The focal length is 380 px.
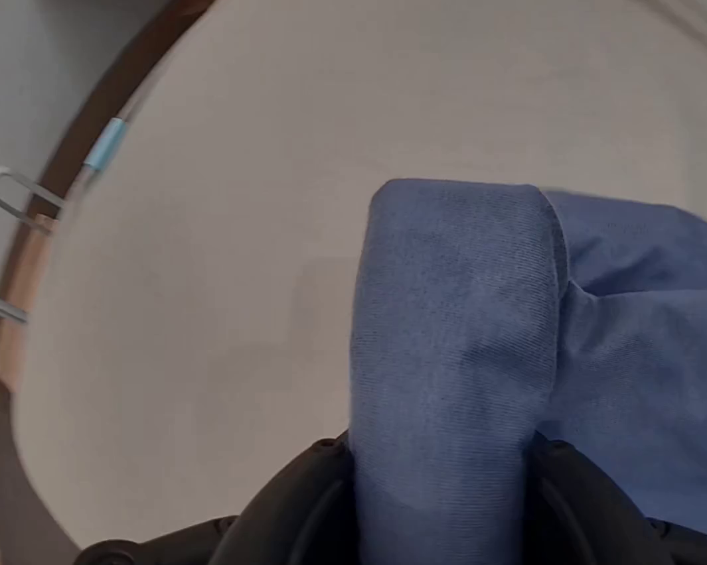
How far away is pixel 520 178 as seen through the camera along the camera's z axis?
6.93 inches

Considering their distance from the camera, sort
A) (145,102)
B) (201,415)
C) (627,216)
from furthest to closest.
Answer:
(145,102) → (201,415) → (627,216)

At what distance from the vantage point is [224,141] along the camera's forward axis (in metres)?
0.239

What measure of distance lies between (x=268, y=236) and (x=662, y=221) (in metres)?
0.207

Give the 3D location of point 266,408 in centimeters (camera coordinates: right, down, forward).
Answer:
(-4.4, 6.0, 17.5)

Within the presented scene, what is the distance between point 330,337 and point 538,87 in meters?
0.191

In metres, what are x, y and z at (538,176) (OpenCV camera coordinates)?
(0.094, -0.056, 0.174)

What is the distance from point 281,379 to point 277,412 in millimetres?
16

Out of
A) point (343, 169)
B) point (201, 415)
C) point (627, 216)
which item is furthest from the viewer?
point (343, 169)

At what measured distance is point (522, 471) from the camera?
3.17 inches

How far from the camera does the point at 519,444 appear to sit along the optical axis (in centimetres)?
8.2

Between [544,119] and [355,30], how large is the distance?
163 mm

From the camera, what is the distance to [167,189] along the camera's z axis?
0.239 m

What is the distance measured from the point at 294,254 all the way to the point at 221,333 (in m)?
0.057

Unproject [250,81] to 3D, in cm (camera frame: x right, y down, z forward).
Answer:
(-8.5, -14.9, 25.7)

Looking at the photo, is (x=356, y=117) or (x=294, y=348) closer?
(x=294, y=348)

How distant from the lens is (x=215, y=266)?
0.207m

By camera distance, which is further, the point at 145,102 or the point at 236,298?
the point at 145,102

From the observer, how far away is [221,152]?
23.6 cm

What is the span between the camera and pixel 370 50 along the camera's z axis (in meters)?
0.237

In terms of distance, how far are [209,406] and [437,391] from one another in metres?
0.144

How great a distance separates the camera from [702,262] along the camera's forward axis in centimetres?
12.8

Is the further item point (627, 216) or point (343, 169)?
point (343, 169)
